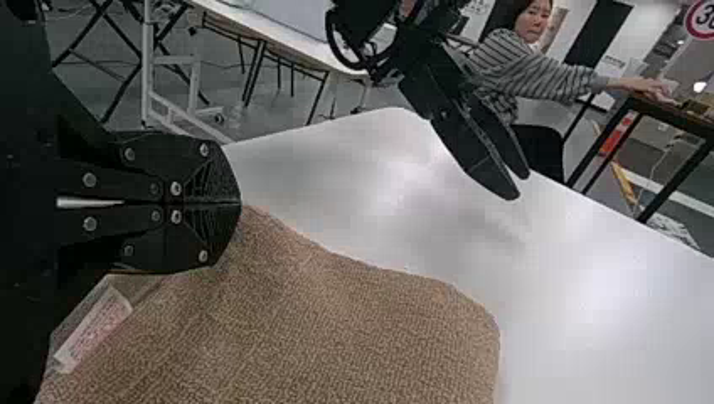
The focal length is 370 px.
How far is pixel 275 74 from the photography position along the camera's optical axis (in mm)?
3464

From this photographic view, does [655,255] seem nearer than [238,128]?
Yes

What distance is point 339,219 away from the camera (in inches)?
13.59

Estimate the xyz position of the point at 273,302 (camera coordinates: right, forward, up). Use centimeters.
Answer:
(-5.8, 23.6, -6.6)

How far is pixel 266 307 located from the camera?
23.2 centimetres

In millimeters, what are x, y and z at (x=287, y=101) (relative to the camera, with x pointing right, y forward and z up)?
(-618, 2990, 808)

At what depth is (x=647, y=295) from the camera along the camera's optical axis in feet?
1.324

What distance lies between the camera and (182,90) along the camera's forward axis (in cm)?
254.8

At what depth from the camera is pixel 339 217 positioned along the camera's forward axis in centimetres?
34.7

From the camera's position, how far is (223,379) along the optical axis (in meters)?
0.190

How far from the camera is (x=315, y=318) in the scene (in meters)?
0.235

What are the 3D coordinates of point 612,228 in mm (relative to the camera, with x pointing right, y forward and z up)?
(368, 535, -41)

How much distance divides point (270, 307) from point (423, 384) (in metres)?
0.105

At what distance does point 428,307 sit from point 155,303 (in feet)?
0.581

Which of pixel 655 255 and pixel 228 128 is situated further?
pixel 228 128

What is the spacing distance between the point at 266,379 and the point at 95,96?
262.0 cm

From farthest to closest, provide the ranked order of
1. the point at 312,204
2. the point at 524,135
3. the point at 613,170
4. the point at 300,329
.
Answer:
the point at 613,170, the point at 524,135, the point at 312,204, the point at 300,329

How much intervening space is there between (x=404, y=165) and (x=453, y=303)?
25.3 centimetres

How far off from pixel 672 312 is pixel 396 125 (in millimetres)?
435

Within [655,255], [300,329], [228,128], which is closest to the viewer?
[300,329]

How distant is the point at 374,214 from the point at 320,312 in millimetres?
149

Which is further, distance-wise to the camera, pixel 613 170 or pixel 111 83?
pixel 613 170

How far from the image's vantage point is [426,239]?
0.363 m
